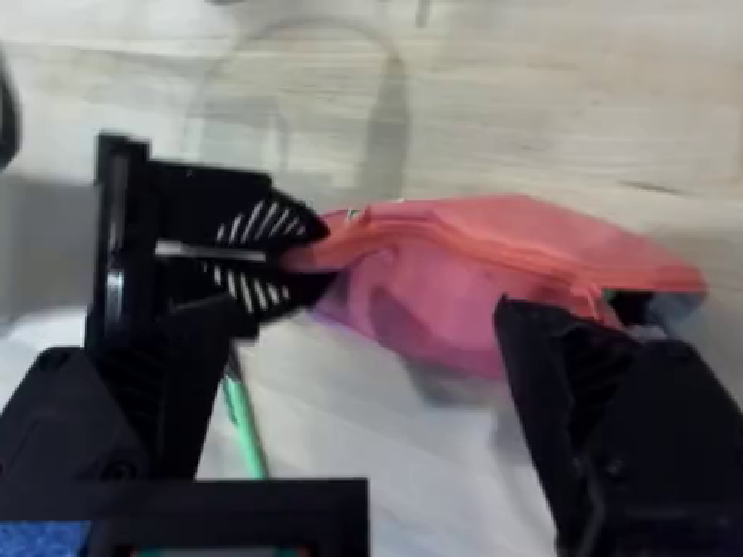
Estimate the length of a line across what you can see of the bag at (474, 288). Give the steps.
Actual span ≈ 18.8 cm
Opposite edges: (326, 296), (703, 277)
Span in the image = √((703 - 326)² + (296 - 277)²) = 377 px
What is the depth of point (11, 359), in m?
0.525
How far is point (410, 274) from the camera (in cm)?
29.2
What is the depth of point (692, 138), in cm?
29.4
